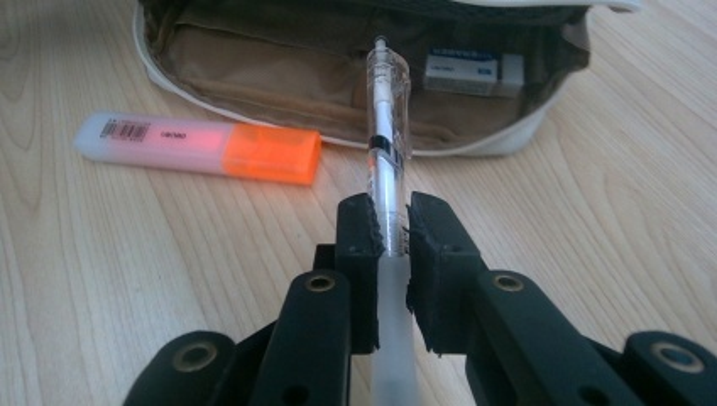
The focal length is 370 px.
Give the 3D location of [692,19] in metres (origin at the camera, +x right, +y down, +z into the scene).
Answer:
(0.174, -0.095, 0.191)

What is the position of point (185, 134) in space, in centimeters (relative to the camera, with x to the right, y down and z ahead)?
(-7.8, -3.1, 16.6)

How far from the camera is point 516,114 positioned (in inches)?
6.45

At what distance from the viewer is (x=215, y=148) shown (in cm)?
16.2

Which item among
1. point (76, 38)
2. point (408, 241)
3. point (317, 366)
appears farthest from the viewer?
point (76, 38)

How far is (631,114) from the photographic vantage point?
171 mm

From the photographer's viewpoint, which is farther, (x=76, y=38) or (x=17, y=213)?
(x=76, y=38)

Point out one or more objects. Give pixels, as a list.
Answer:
- clear pen [384,144]

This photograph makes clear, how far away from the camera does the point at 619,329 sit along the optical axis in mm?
134

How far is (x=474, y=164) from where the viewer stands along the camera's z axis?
16.6cm

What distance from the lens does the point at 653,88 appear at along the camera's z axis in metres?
0.18

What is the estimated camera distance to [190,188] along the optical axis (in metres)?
0.17

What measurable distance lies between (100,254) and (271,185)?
81mm

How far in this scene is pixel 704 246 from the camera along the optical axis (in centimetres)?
14.4

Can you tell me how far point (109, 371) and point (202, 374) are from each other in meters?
0.12

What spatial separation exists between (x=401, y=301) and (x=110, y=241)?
0.470 feet

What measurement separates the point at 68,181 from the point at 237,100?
9.2 cm
